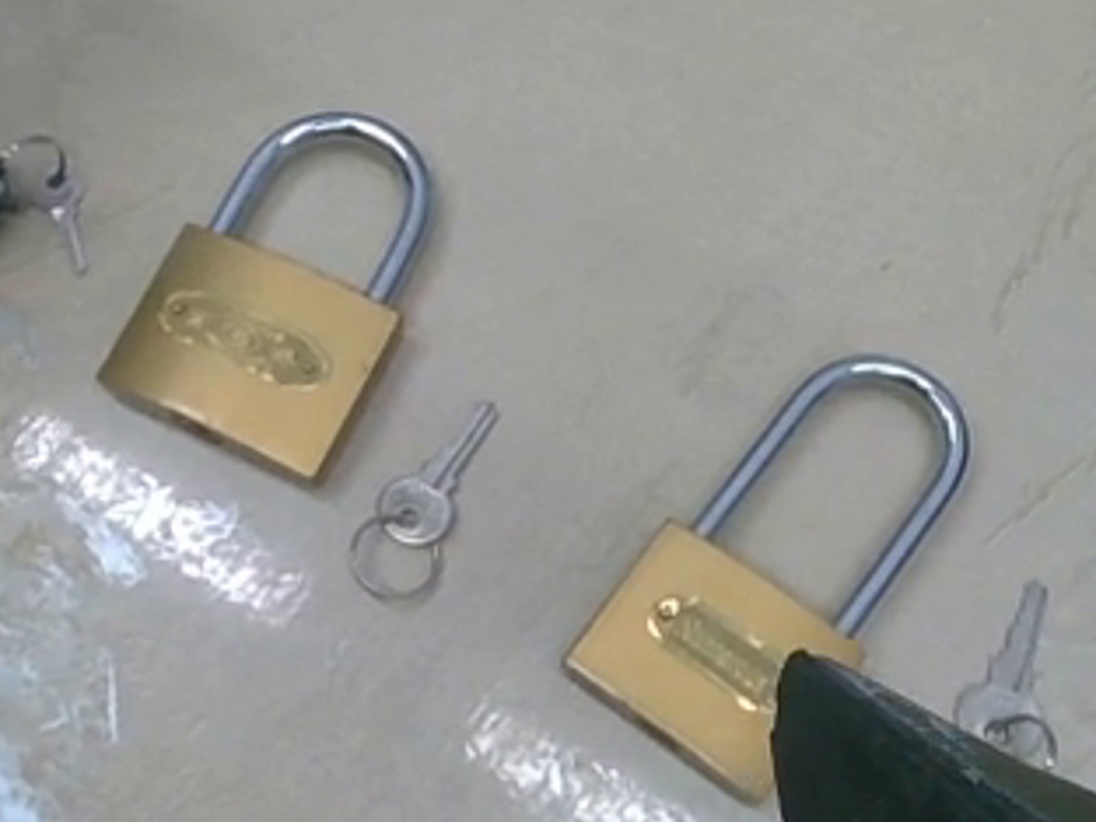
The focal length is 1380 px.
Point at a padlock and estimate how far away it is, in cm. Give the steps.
Position in the image: (684, 648)
Edges: (711, 499), (872, 611)
Apparent span = sqrt((872 - 711)**2 + (611 - 499)**2) = 196 px
Actual span ~ 4.7 cm
Depth = focal length * actual span / apparent span = 1380 * 4.7 / 196 = 33.1 cm
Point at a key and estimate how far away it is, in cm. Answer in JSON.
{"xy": [418, 501], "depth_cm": 35.8}
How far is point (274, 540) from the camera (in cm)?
36.1
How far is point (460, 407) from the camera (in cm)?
36.5
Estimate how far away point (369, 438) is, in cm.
36.5
